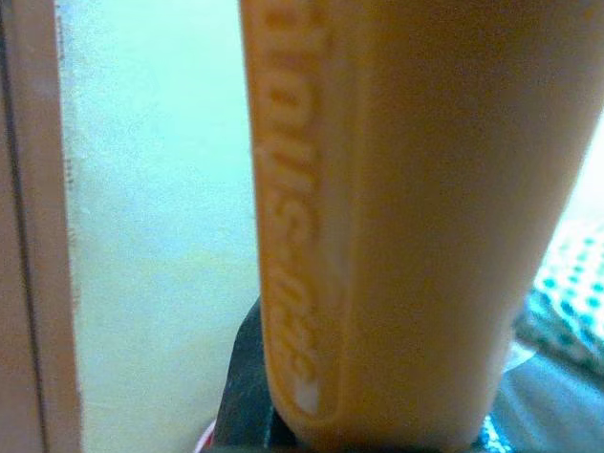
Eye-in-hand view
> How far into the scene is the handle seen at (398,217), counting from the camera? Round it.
5 centimeters
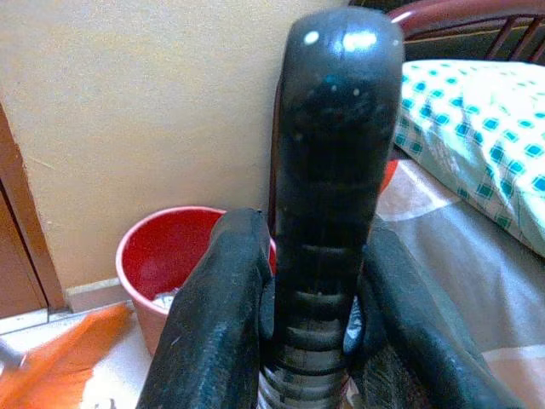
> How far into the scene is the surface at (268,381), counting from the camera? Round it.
8 centimeters
